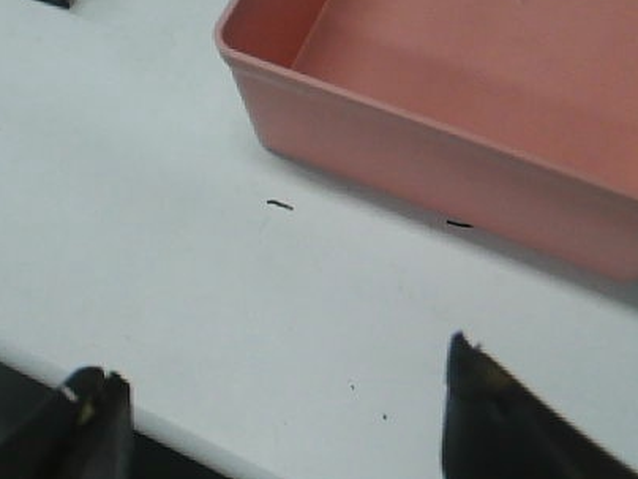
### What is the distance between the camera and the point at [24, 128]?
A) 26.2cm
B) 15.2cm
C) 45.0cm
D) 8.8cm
C

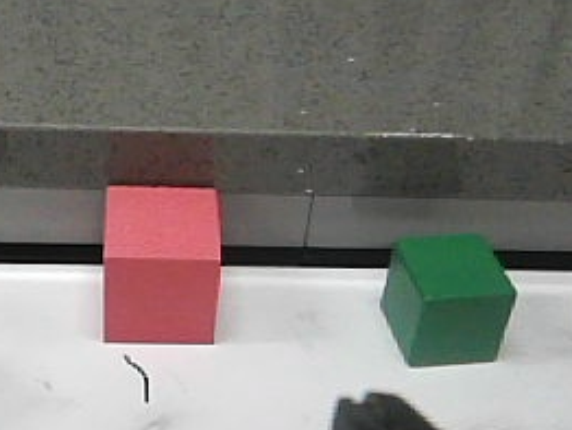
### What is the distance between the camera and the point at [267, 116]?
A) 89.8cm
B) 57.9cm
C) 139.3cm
B

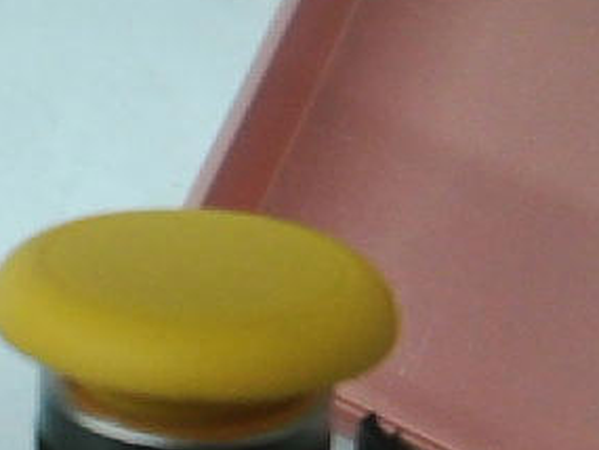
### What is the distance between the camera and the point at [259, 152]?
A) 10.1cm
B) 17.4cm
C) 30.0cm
C

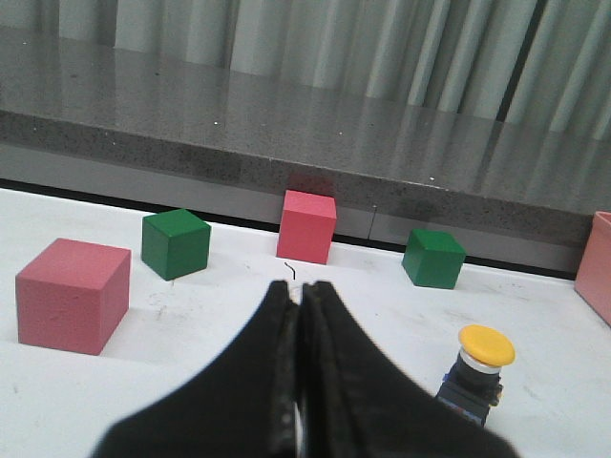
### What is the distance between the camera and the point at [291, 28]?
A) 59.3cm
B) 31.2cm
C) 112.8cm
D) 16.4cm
C

